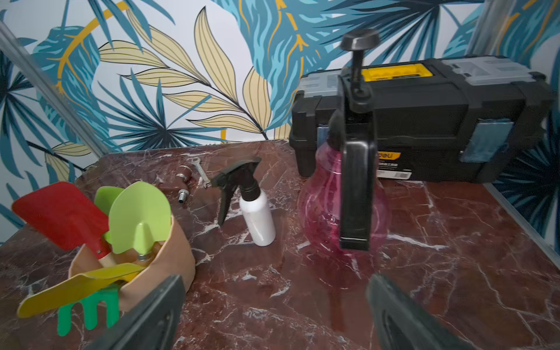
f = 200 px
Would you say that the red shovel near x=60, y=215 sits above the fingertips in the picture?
yes
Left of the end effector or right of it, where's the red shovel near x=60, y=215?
left
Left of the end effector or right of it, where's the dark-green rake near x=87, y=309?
left
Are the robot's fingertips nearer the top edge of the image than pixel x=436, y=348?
yes
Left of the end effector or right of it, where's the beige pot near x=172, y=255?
left
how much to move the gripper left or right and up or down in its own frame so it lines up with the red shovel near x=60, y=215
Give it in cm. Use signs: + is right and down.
(-29.0, 7.8)
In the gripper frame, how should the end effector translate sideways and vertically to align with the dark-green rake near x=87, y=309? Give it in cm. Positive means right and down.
(-22.0, 14.8)
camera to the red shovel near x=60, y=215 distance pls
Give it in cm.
26.4
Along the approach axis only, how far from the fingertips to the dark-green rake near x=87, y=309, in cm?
7.4
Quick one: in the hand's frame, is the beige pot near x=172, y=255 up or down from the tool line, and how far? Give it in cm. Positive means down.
13.8
